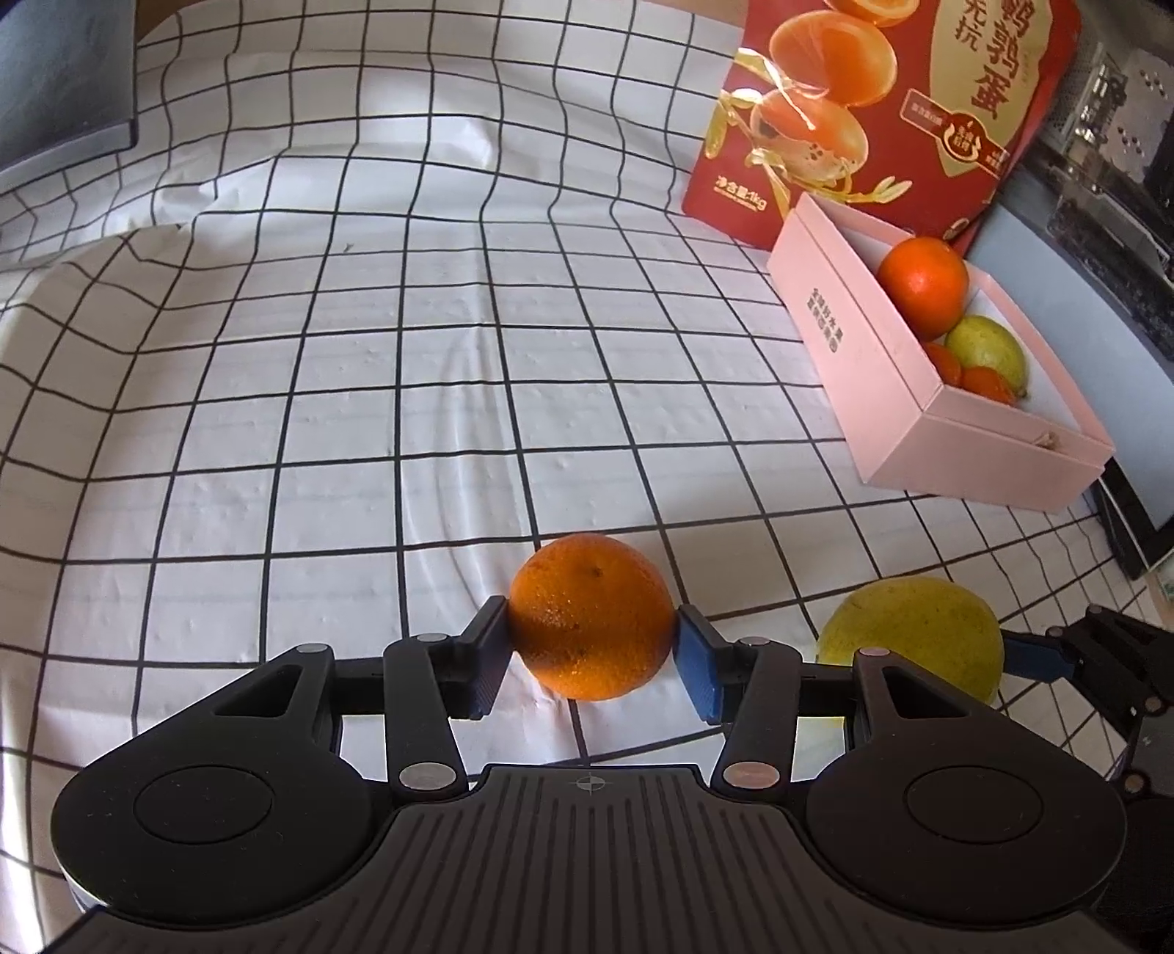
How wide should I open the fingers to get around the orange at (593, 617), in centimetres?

4.0 centimetres.

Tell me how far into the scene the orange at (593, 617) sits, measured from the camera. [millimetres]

127 millimetres.

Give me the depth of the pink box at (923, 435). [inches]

8.3 inches.

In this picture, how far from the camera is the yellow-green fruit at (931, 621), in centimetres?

13.6 centimetres.

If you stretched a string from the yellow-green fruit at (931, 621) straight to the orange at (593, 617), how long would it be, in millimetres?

101 millimetres.

